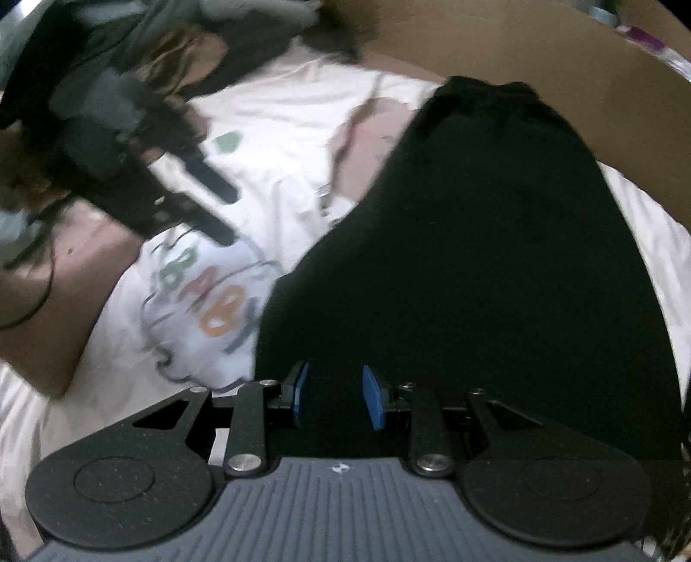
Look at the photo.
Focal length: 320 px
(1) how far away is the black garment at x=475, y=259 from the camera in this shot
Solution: 24.3 centimeters.
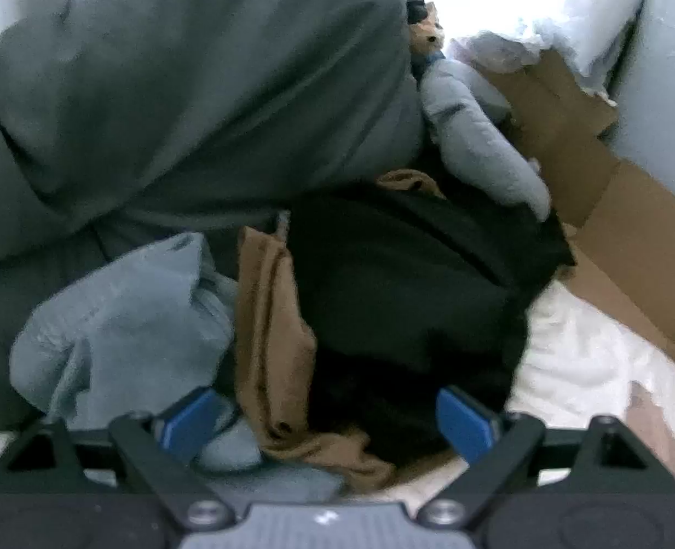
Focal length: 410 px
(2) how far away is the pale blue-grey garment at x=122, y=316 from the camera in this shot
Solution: 28.7 centimeters.
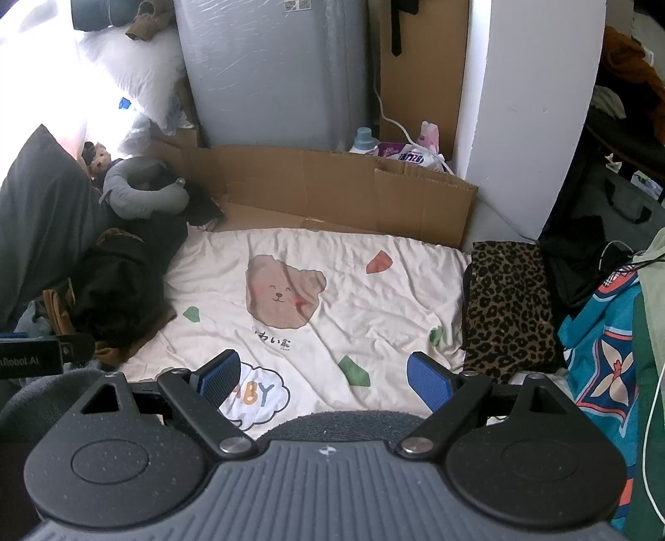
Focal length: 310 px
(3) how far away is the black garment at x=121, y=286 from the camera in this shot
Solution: 59.6 centimeters.
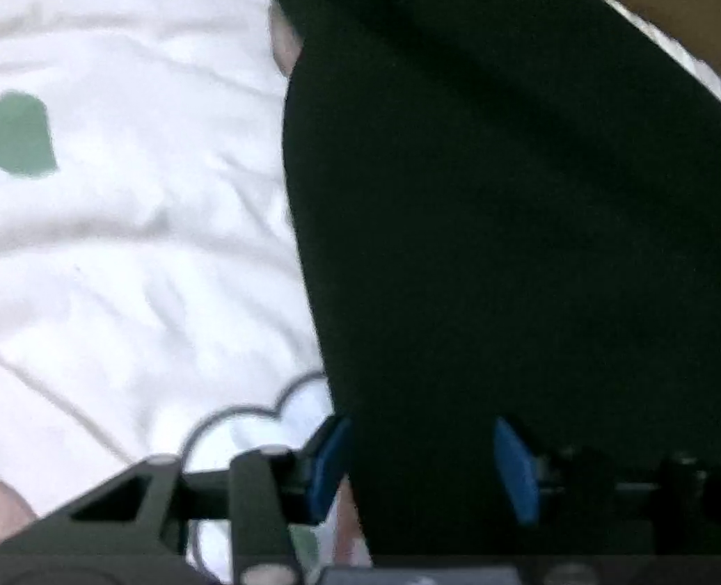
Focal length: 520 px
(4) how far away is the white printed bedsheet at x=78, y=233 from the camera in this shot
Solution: 17.5 centimeters.
